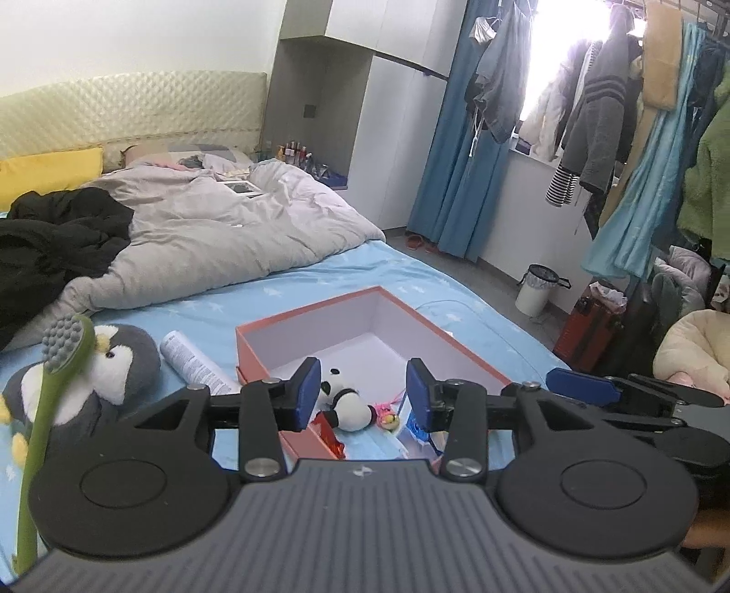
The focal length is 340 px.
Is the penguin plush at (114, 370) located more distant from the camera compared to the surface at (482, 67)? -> no
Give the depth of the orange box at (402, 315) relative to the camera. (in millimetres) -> 648 mm
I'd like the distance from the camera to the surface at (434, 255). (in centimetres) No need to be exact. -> 251 cm
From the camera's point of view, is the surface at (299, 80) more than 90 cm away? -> yes
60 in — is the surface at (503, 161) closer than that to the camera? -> no
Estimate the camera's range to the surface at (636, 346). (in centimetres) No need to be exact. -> 117 cm
